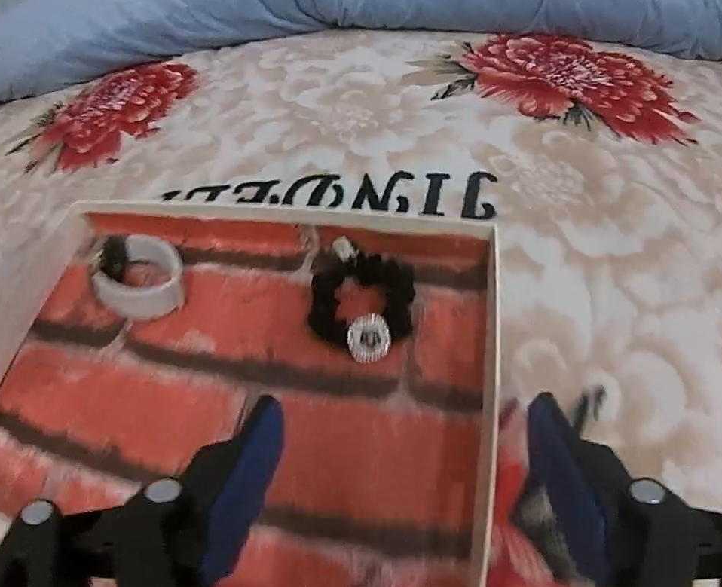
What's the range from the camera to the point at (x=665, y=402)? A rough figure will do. 21 cm
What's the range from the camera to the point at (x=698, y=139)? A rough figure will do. 36 cm
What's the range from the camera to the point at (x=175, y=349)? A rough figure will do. 27 cm
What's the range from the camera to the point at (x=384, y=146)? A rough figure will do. 38 cm
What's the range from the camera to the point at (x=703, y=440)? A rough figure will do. 19 cm
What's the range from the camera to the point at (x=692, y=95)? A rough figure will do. 42 cm
